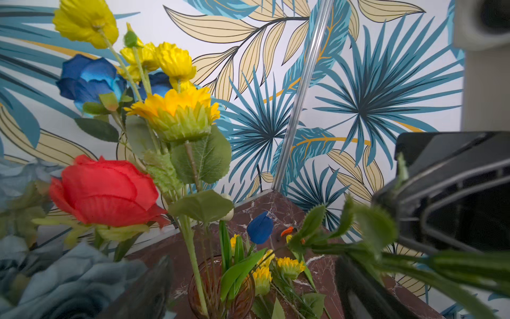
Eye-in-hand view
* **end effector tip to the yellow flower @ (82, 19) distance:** 28 centimeters.
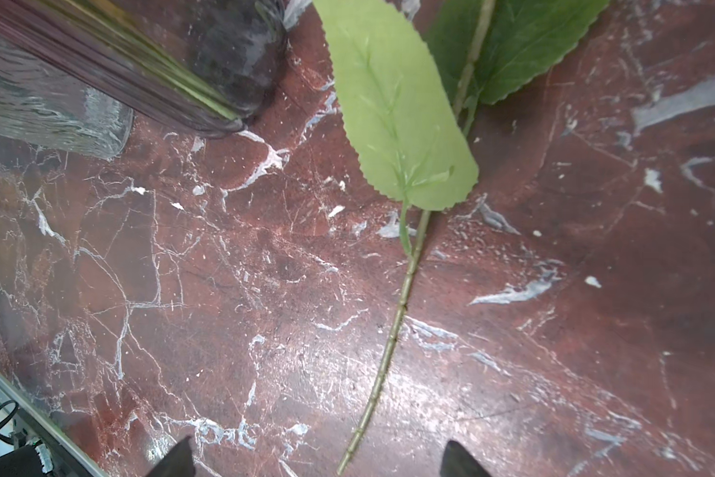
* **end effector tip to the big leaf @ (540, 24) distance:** 16 centimeters.
